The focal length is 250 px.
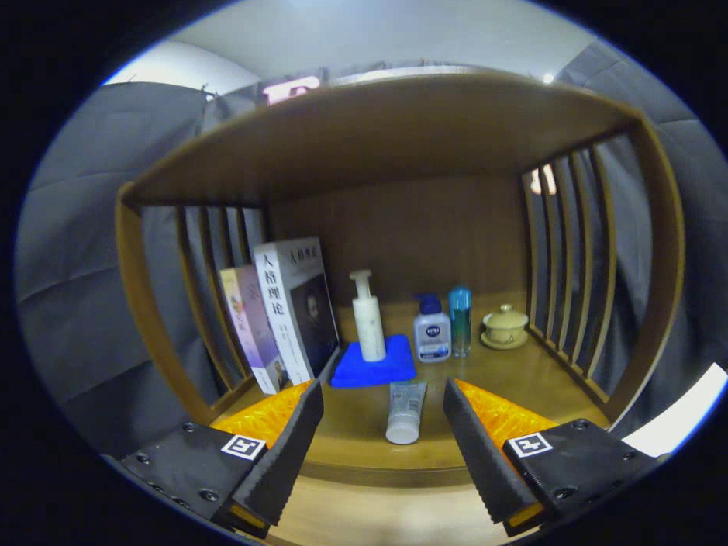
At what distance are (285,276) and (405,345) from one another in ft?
0.88

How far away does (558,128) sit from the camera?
0.16 metres

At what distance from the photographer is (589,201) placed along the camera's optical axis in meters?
0.20

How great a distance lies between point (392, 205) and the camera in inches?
18.58

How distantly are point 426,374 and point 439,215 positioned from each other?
0.33 meters

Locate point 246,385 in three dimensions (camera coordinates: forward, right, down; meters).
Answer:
(0.369, -0.212, 0.221)

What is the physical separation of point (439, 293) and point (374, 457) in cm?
36.1

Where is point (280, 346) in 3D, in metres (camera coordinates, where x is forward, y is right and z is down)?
(0.336, -0.122, 0.118)

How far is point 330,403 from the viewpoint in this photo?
32.6 cm

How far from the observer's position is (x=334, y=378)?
0.38 m

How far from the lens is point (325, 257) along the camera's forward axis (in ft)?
1.70

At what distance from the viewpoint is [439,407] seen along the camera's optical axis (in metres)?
0.28

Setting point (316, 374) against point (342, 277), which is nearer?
point (316, 374)

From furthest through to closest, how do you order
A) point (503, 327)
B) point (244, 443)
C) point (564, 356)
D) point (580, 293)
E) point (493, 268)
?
point (493, 268) → point (503, 327) → point (564, 356) → point (580, 293) → point (244, 443)

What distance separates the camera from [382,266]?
498mm

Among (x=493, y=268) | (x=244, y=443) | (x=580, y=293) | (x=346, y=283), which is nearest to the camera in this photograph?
(x=244, y=443)

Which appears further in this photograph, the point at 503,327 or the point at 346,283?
the point at 346,283

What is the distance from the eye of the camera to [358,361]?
409 millimetres

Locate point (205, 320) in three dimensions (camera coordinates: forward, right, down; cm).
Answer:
(32.3, -24.1, 7.8)

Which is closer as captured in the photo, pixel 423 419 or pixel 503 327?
pixel 423 419

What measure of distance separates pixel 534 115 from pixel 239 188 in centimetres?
37.8

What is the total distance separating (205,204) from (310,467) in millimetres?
446

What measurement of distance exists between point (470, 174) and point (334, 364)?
472mm
